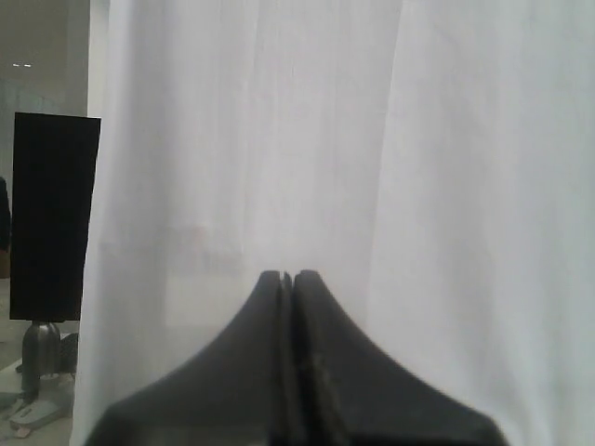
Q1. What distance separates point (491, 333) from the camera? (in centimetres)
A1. I'd estimate 70.5 centimetres.

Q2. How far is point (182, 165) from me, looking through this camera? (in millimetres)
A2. About 649 millimetres from the camera.

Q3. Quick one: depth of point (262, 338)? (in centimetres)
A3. Estimated at 8.0 centimetres.

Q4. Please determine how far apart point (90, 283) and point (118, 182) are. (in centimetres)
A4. 14.5 centimetres or so.

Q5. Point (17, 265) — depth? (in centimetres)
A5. I'd say 80.0 centimetres.

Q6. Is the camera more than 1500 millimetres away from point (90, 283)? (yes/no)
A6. No

